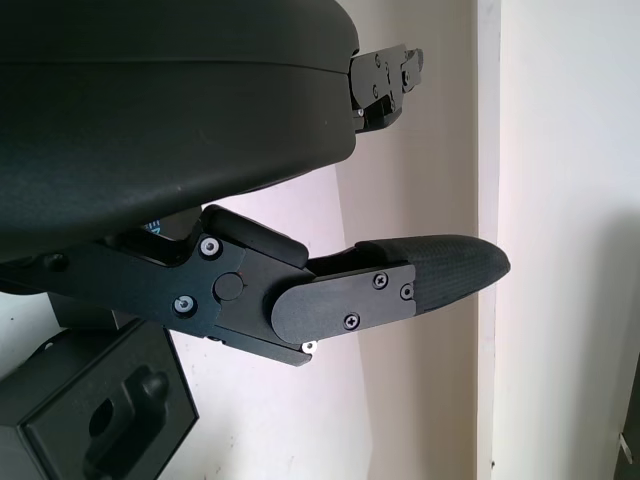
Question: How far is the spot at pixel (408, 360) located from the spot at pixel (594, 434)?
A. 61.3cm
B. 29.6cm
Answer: B

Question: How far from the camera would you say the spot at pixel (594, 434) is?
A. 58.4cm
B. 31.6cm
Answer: A

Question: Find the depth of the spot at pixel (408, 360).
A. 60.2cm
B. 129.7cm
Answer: A

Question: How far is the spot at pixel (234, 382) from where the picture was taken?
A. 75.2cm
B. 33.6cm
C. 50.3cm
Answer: B

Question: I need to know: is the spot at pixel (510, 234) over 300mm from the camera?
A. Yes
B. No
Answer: A

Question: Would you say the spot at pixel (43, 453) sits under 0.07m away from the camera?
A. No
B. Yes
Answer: A

